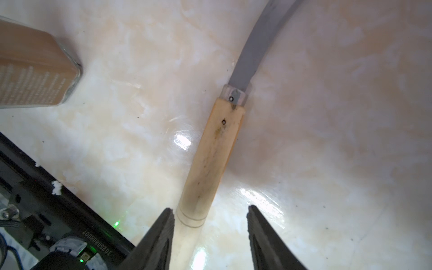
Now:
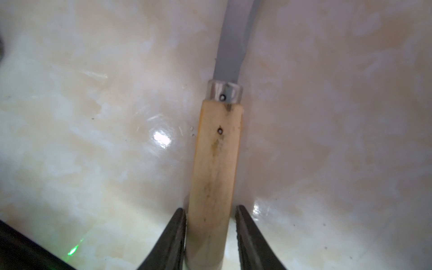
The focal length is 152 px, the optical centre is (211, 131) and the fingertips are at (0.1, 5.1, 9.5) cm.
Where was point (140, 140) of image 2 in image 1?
[171, 133]
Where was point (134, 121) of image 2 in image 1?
[167, 119]
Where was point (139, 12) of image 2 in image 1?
[172, 39]
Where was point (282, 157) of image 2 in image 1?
[283, 147]
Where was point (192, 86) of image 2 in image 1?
[210, 91]
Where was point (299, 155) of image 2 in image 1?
[297, 144]
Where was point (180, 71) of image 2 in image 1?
[201, 81]
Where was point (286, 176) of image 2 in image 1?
[287, 163]
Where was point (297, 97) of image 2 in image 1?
[294, 97]
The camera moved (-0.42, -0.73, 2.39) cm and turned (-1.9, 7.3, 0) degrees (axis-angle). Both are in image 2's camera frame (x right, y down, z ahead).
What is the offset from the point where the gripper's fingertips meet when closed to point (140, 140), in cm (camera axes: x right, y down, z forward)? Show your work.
Same point in image 1: (171, 133)
Lens distortion: small
Without the rotation = (171, 133) rotated by (1.9, -7.3, 0) degrees = (149, 128)
Shift in y = 128 − 140 = -12 px
Pixels from centre = 128 − 131 = -3 px
Depth = (focal length × move down − pixels from centre × move ahead) ÷ shift = (152 × (-0.73) − (-3) × 2.39) ÷ (-12) = (-110.96 − (-7.17)) ÷ (-12) = -103.79 ÷ (-12) = 8.6 cm
Right of the camera = (x − centre x) × depth ÷ focal length = (140 − 211) × 8.6 ÷ 152 = -4.0 cm
Down from the camera = (y − centre y) × depth ÷ focal length = (140 − 131) × 8.6 ÷ 152 = 0.5 cm
From the fingertips = (right, down, depth) − fingertips = (-4.0, 0.5, 8.6) − (0.1, 5.1, 9.5) = (-4.1, -4.6, -0.9) cm
Is that point where the fingertips would close? no
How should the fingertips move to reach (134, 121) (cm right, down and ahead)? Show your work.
Same point in image 1: (167, 119)
Lens distortion: small
Without the rotation = (167, 119) rotated by (1.9, -7.3, 0) degrees = (145, 113)
Shift in x = 145 − 134 = 11 px
Pixels from centre = 145 − 211 = -66 px
Depth = (focal length × move right − pixels from centre × move ahead) ÷ shift = (152 × (-0.42) − (-66) × 2.39) ÷ 11 = (-63.84 − (-157.74)) ÷ 11 = 93.9 ÷ 11 = 8.5 cm
Right of the camera = (x − centre x) × depth ÷ focal length = (134 − 211) × 8.5 ÷ 152 = -4.3 cm
Down from the camera = (y − centre y) × depth ÷ focal length = (121 − 131) × 8.5 ÷ 152 = -0.6 cm
From the fingertips = (right, down, depth) − fingertips = (-4.3, -0.6, 8.5) − (0.1, 5.1, 9.5) = (-4.4, -5.7, -1.0) cm
Is that point where the fingertips would close? no
